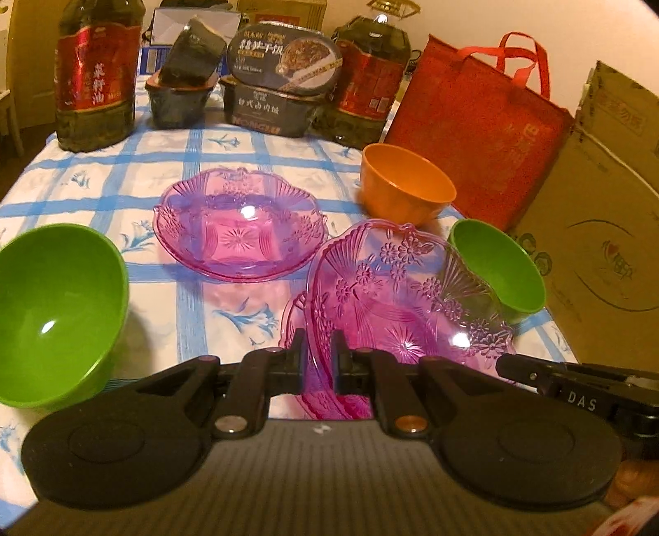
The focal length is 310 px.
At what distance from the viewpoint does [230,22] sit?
25.90 inches

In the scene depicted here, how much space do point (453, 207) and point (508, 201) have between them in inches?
4.55

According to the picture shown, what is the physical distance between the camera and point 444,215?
499 mm

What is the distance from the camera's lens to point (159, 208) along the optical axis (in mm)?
275

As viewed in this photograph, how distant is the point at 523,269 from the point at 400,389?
1.205ft

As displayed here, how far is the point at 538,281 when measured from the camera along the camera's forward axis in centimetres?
31.8

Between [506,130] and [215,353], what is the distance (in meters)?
0.526

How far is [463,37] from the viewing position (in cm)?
112.2

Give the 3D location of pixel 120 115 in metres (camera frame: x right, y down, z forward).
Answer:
(-0.333, -0.241, 0.386)

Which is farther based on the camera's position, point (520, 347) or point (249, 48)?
point (249, 48)

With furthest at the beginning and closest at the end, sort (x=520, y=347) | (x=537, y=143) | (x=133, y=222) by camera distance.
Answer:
(x=537, y=143)
(x=520, y=347)
(x=133, y=222)

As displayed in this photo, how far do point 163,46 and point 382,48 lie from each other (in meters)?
0.642

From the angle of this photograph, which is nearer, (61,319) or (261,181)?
(61,319)

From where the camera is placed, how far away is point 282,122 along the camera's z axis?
0.520m

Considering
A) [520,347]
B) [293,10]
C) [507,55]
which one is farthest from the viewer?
[293,10]

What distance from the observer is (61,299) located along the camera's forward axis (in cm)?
18.7

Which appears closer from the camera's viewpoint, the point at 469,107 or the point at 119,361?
the point at 119,361

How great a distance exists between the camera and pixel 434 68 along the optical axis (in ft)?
1.574

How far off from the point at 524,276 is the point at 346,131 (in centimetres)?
43.0

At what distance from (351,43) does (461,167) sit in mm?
312

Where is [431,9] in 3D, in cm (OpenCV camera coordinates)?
(61.7, -141.5, 120.8)

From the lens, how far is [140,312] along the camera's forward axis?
23.2 centimetres

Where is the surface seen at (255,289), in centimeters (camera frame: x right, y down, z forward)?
(-6.3, 2.7, 28.8)
